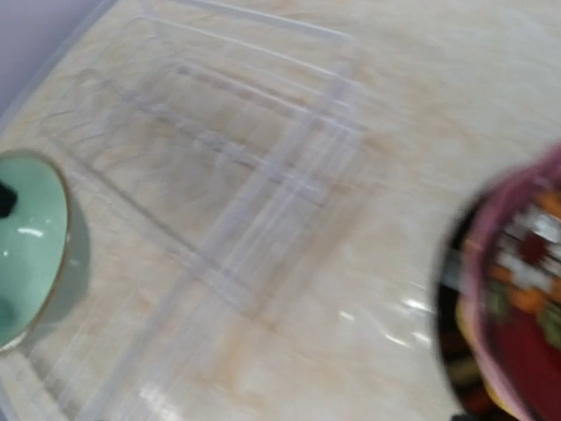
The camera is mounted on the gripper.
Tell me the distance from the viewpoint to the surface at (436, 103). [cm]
It's about 37.6 cm away.

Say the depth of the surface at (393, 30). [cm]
Depth: 43.1 cm.

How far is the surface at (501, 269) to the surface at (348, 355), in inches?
Straight line: 5.0 in.

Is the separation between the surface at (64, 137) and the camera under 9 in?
nope

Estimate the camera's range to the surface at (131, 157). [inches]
18.8 in or so.

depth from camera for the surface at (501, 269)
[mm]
The camera is 241 mm from the surface at (501, 269).

